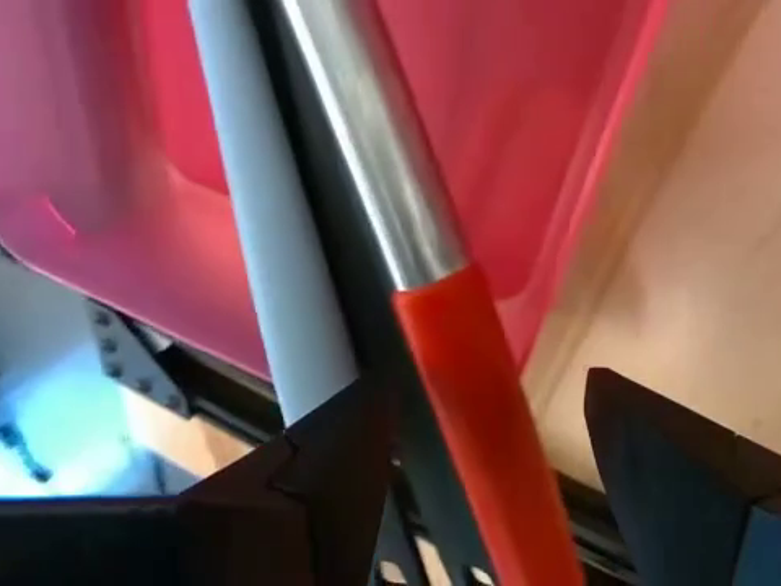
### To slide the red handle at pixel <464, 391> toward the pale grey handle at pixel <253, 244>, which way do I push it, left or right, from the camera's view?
Left

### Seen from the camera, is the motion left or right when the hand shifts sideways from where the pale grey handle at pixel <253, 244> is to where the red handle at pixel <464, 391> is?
Right

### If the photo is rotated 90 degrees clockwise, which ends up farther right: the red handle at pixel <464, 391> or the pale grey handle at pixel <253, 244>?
The pale grey handle

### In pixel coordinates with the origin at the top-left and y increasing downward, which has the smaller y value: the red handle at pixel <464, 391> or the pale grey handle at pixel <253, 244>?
The pale grey handle

